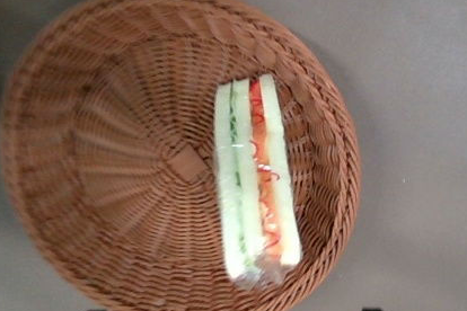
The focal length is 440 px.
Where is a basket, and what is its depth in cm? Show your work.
Location: (103, 148)
Opposite edges: (1, 158), (358, 158)
Size in the image = 358 - 1 = 357 px
True size: about 28.6 cm
Distance from the camera = focal length * true size / size in the image = 440 * 28.6 / 357 = 35.2 cm
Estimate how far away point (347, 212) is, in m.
0.34
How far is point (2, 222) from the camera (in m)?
0.43
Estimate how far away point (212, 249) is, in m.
0.40
